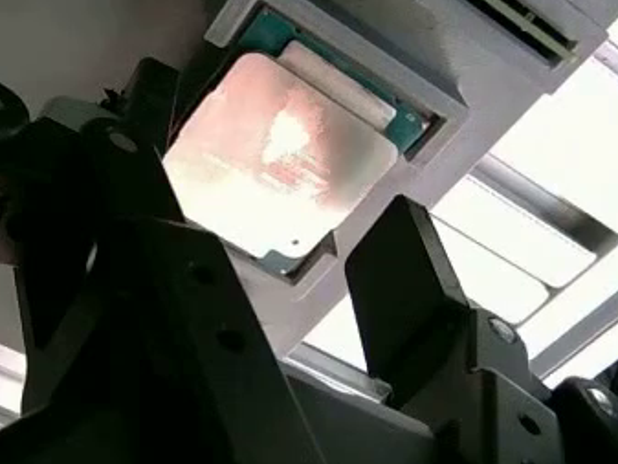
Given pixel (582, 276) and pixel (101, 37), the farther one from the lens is pixel (582, 276).
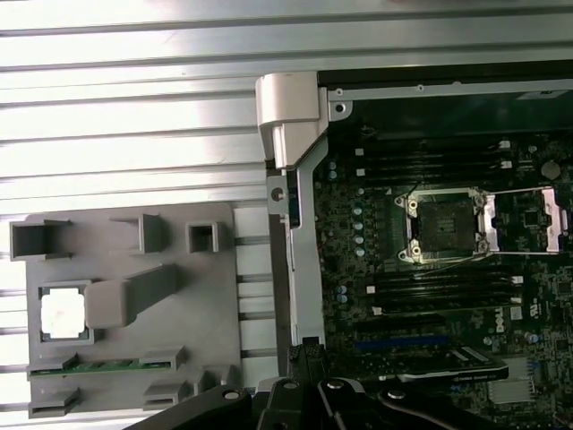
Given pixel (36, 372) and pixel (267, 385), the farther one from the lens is pixel (36, 372).
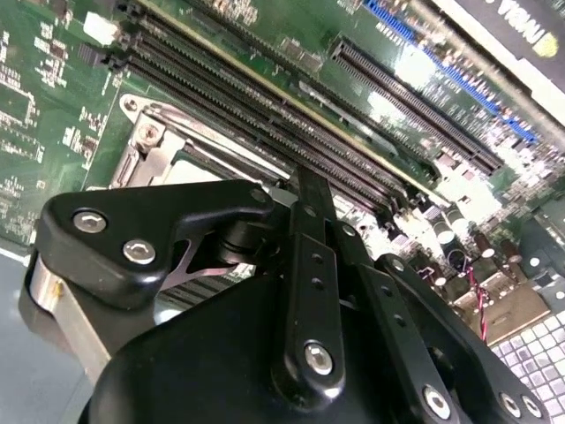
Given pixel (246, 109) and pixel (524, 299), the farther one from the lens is pixel (524, 299).
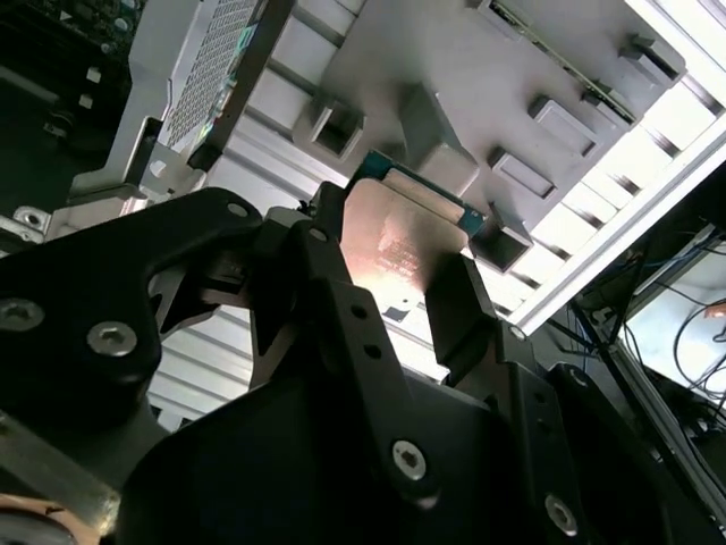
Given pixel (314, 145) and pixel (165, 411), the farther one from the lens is pixel (165, 411).
